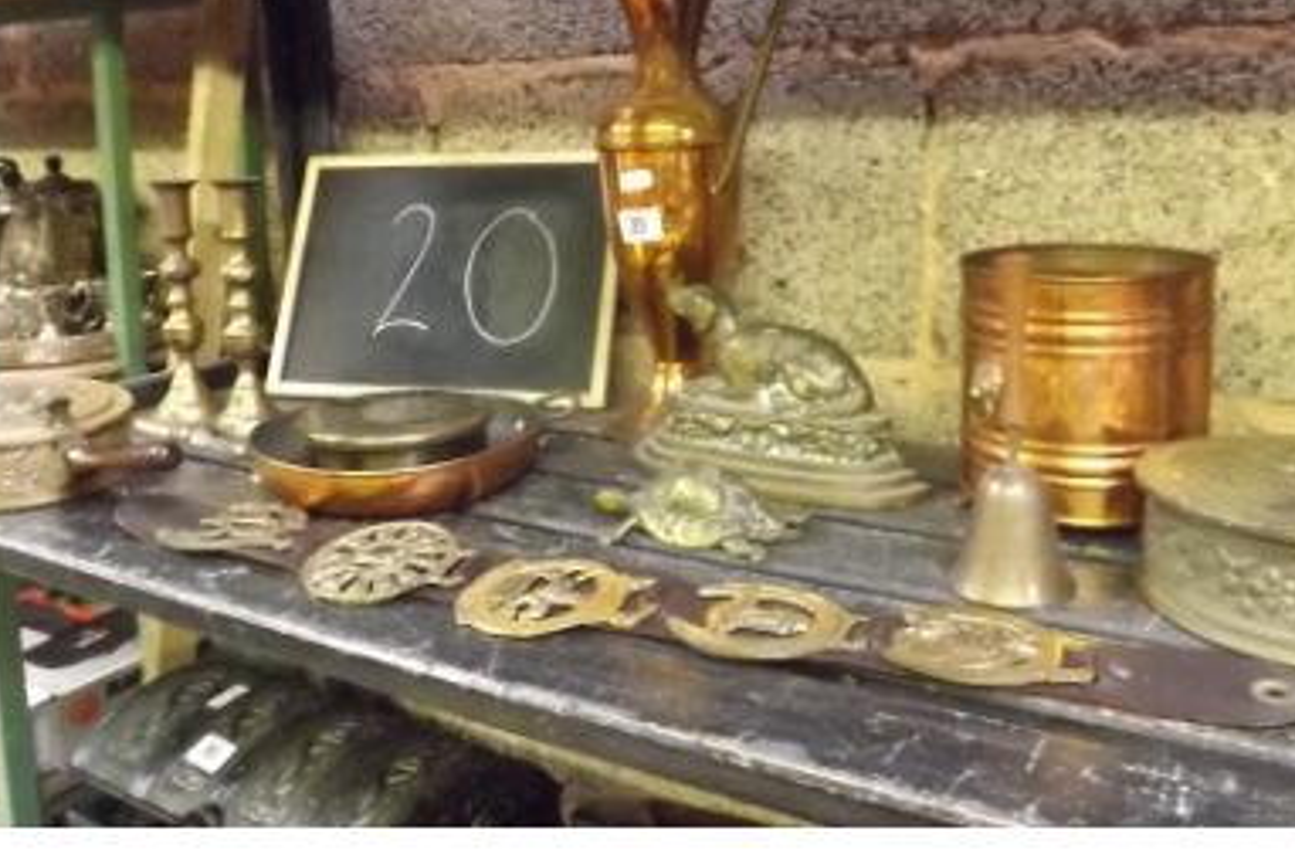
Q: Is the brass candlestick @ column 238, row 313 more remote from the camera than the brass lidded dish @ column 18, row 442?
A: yes
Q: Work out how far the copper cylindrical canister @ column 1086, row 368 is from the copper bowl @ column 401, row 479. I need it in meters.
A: 0.372
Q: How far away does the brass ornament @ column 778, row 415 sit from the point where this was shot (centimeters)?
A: 98.9
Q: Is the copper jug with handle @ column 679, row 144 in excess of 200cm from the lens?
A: no
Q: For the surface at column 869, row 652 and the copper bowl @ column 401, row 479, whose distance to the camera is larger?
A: copper bowl @ column 401, row 479
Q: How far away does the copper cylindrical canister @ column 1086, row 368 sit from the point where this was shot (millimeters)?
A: 899
